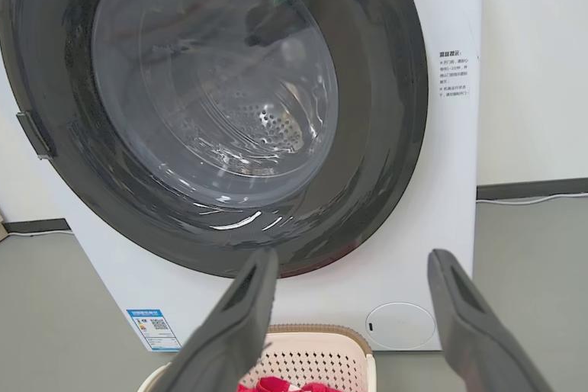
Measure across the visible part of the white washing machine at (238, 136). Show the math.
True span: about 57.9 cm
Edge pixels: (27, 136), (476, 136)
Span in pixels = 476 - 27 = 449 px
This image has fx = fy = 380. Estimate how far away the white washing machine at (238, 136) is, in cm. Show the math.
Depth = focal length * true span / span in pixels = 380 * 57.9 / 449 = 49.0 cm
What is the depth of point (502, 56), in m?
0.94
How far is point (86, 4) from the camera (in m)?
0.43
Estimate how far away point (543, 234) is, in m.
0.88
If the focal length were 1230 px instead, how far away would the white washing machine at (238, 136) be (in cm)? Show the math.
Depth = focal length * true span / span in pixels = 1230 * 57.9 / 449 = 158.6 cm
